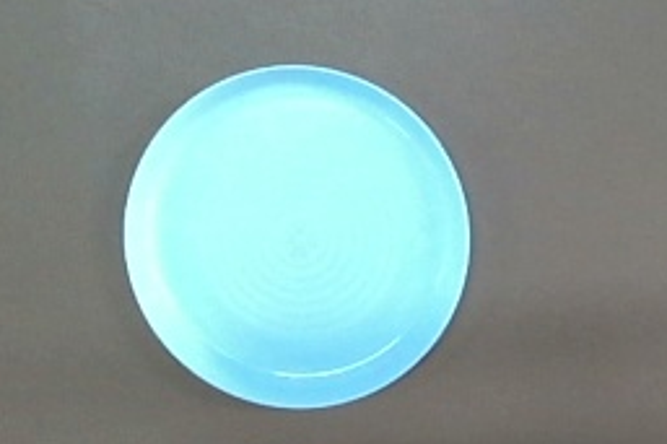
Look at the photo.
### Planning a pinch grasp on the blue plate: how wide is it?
Looks like 7.3in.

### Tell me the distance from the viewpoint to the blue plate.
Around 21.6in.

